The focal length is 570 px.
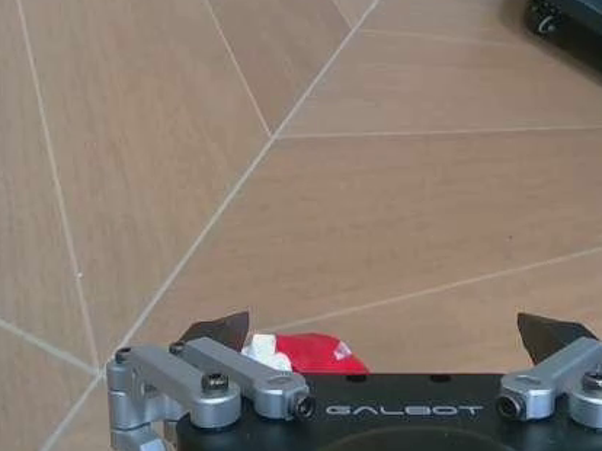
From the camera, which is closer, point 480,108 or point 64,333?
point 64,333

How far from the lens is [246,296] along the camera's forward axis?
327 mm

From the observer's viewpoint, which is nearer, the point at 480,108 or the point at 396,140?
the point at 396,140

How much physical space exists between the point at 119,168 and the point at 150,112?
5.5 centimetres

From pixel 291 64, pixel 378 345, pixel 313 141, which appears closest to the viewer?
pixel 378 345

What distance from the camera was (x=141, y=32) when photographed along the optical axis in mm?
435

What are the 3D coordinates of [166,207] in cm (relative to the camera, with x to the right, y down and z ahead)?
(-7.9, -1.1, 34.7)

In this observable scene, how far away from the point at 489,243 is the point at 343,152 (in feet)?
0.427

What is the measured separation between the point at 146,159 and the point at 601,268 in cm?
36.3

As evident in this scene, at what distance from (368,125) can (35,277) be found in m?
0.270

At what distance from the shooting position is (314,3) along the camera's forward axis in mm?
550

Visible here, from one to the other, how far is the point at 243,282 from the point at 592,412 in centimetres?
22.6

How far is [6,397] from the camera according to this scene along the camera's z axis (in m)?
0.259

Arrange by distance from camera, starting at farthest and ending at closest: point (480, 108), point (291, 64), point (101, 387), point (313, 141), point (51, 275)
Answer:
point (480, 108) > point (291, 64) > point (313, 141) > point (51, 275) > point (101, 387)

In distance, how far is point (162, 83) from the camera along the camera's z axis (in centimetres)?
40.9

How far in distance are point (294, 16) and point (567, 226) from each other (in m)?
0.310

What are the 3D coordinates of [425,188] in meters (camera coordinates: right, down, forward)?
(0.097, -0.029, 0.435)

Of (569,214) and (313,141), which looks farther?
(569,214)

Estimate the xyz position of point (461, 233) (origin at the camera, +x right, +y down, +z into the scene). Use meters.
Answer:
(0.120, 0.006, 0.417)

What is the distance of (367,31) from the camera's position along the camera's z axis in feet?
1.806

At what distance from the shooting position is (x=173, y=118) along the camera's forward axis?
0.392 m

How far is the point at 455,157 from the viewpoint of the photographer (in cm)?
47.4

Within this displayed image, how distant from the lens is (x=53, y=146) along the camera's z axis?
0.347m
